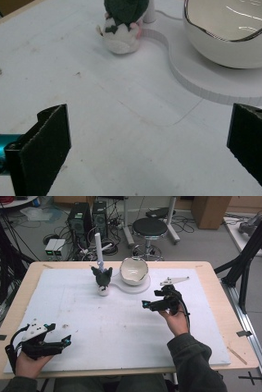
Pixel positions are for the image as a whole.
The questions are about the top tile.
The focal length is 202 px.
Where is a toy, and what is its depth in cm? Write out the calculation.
Location: (124, 19)
Endpoints: (105, 18), (141, 27)
Size in the image = sqrt((141 - 105)**2 + (27 - 18)**2) = 37 px
True size ~ 5.2 cm
Depth = focal length * true size / size in the image = 202 * 5.2 / 37 = 28.4 cm
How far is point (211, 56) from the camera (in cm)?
21.6
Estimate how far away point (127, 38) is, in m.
0.281
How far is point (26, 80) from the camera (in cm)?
31.4
